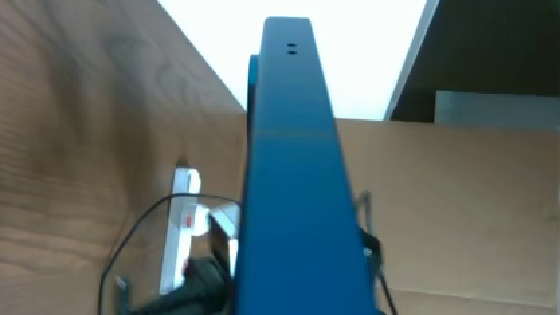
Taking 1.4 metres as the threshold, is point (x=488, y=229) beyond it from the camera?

No

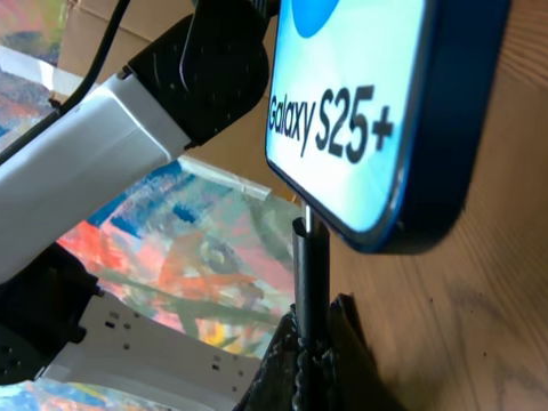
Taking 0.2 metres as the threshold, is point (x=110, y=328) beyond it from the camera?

Yes

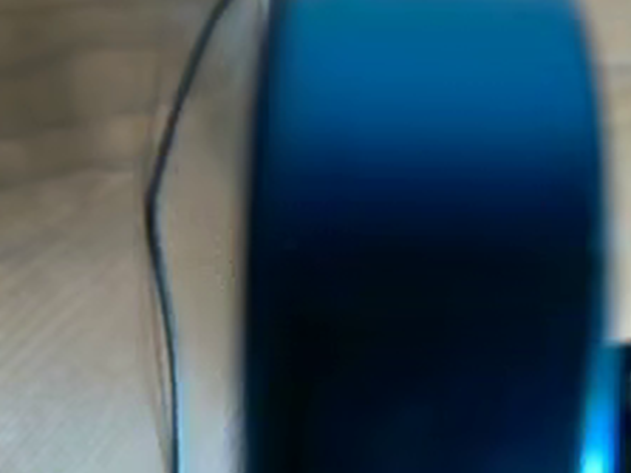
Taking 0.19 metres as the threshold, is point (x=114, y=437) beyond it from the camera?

Yes

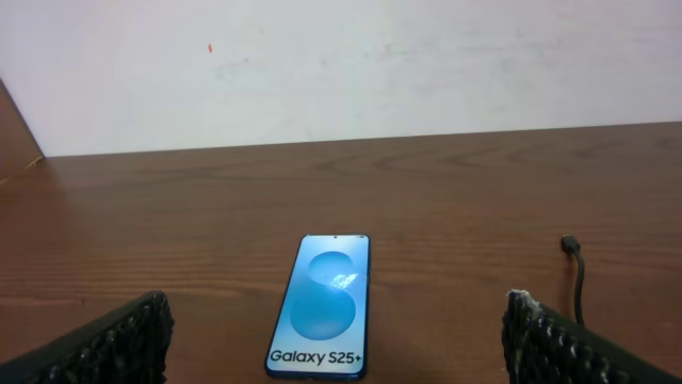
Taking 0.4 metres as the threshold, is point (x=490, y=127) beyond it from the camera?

Yes

